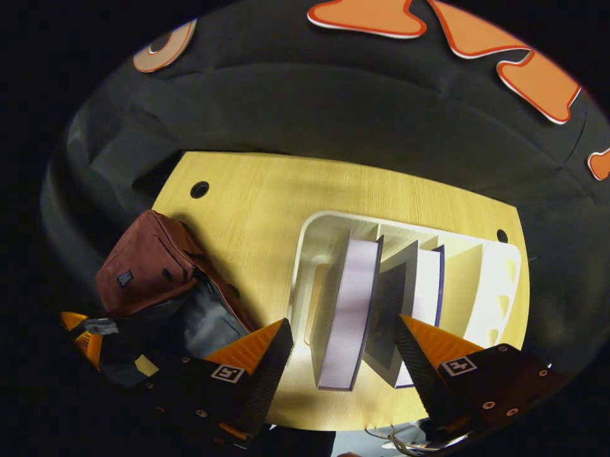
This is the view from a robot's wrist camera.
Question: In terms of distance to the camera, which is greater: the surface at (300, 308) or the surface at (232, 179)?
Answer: surface at (232, 179)

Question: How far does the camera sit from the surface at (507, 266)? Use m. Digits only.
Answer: 0.196

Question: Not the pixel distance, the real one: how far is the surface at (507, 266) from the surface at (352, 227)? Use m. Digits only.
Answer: 0.265

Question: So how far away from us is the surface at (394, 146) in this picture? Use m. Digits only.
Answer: 0.337

